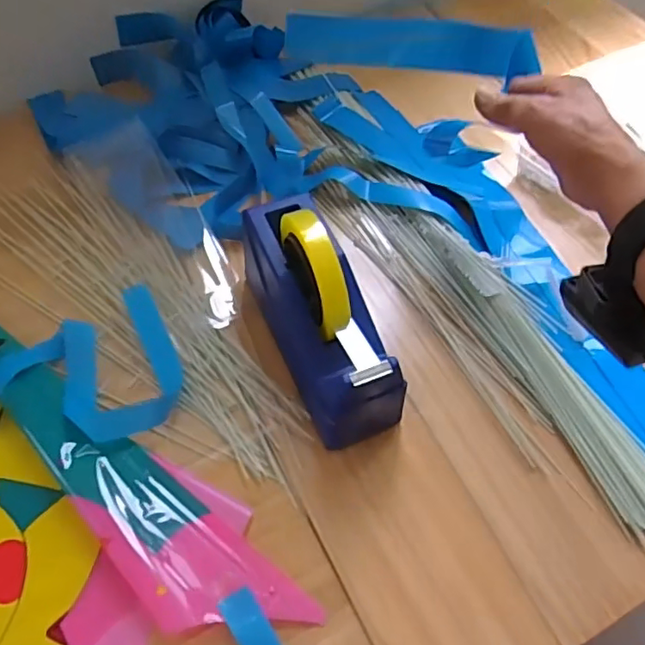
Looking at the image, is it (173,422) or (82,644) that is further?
(173,422)

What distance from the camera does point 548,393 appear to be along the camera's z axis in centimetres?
51.3

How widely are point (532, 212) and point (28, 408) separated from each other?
0.558 metres

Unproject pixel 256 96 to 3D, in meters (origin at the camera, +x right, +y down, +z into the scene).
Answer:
(-0.080, -0.273, 0.703)

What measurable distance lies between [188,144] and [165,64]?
0.176 metres

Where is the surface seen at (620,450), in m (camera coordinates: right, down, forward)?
(0.247, 0.106, 0.482)

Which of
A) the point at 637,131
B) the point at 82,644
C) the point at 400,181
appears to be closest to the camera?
the point at 82,644

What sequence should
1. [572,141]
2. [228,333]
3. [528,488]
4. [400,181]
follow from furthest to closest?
[400,181] > [228,333] > [528,488] > [572,141]

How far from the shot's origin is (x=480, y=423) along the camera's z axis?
0.500 meters

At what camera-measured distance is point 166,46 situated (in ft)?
2.481

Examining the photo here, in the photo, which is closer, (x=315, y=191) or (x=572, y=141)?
(x=572, y=141)

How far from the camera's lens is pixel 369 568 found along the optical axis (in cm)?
44.1

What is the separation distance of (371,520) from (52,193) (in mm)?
482

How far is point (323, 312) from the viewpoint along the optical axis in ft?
1.477

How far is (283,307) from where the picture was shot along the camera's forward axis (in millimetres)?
492

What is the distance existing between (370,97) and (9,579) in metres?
0.637

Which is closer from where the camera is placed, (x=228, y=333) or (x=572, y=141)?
(x=572, y=141)

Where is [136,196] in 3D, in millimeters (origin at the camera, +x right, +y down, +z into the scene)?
(-202, -137, 629)

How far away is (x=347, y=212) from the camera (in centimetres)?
62.8

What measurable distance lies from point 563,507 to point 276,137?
1.633 ft

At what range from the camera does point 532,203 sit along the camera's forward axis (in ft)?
2.196

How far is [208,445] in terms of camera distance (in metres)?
0.485

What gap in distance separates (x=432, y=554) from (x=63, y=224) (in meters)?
0.484
